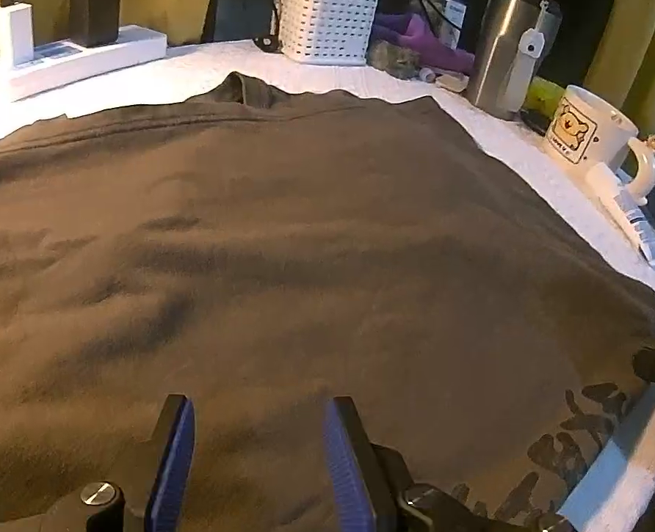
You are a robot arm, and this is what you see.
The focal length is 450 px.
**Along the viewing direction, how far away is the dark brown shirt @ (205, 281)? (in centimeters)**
About 20 cm

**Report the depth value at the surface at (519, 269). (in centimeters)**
About 27 cm

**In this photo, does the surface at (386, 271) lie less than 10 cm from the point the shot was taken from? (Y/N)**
N

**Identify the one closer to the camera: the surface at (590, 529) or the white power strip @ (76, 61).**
The surface at (590, 529)

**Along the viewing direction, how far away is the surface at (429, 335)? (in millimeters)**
About 215 mm

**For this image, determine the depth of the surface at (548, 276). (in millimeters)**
About 273 mm

